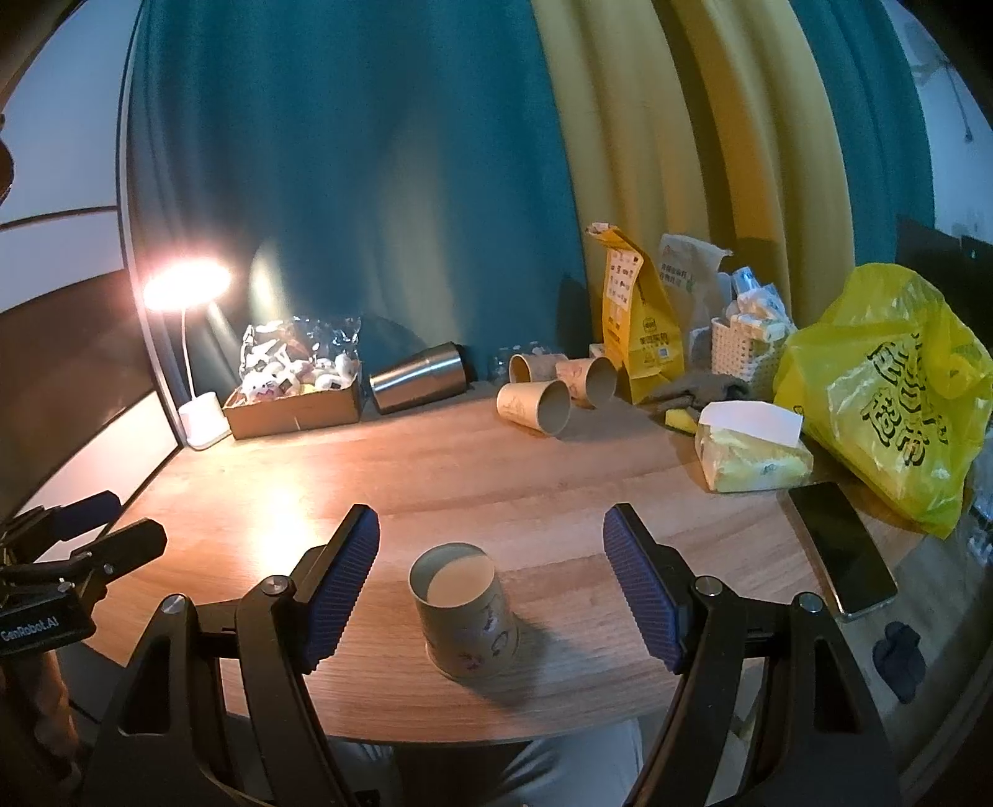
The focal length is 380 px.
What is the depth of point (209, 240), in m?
0.52
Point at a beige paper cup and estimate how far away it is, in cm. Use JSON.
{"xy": [535, 405], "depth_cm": 47.0}
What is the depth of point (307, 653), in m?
0.06
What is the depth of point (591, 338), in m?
0.73
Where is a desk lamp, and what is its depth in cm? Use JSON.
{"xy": [194, 281], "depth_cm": 49.9}
